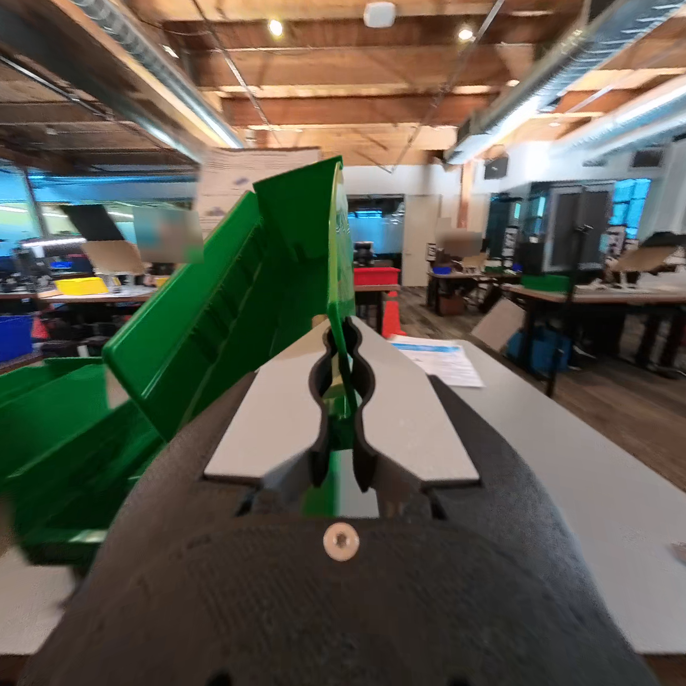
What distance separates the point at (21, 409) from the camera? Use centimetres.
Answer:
roughly 36.3 centimetres
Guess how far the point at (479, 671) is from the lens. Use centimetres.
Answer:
roughly 3.8 centimetres
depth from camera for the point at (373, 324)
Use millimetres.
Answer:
roughly 3772 millimetres
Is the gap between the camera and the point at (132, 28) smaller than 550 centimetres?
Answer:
yep
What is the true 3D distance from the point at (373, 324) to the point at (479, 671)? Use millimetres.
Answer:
roughly 3765 millimetres
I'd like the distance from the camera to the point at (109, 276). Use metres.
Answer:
roughly 2.023 metres
